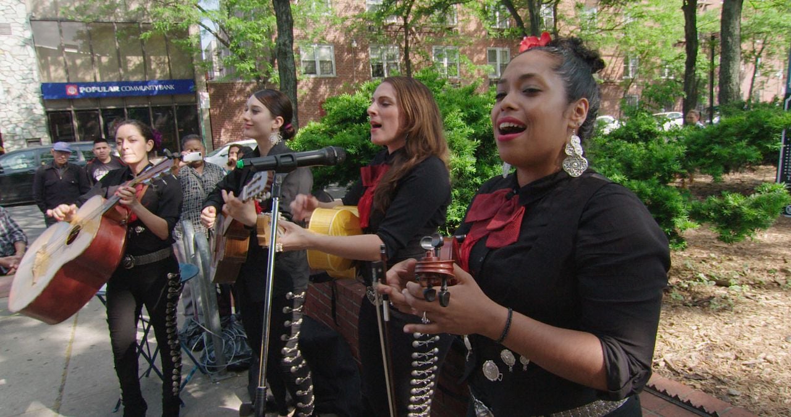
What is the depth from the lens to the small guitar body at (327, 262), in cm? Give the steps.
Edges: (338, 206), (338, 278)
Real span across the view ≈ 36.2 cm
Apparent span = 278 - 206 = 72 px
Focal length ≈ 500 px
Distance = focal length · real span / apparent span = 500 · 36.2 / 72 = 251.4 cm
